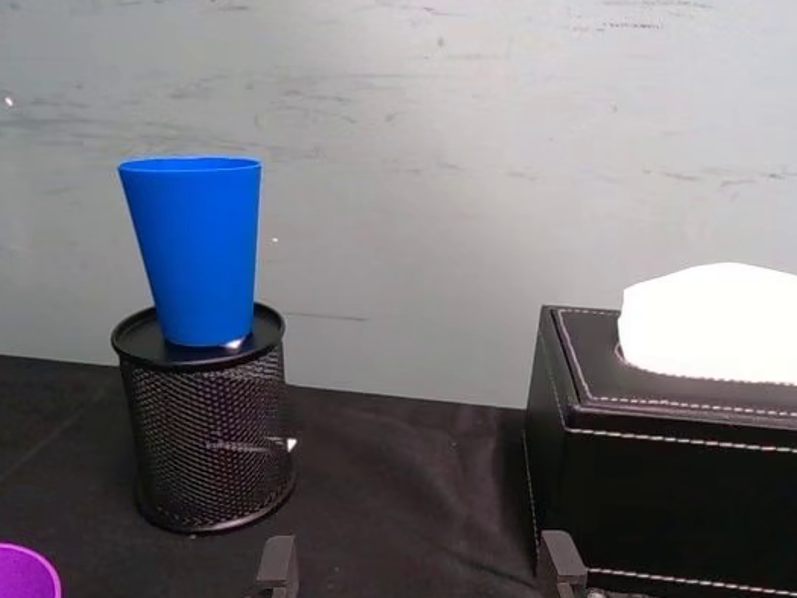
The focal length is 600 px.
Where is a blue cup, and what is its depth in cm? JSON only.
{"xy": [195, 205], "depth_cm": 24.8}
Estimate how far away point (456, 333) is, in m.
0.694
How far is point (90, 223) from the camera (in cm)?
73.0
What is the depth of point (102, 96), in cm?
66.1
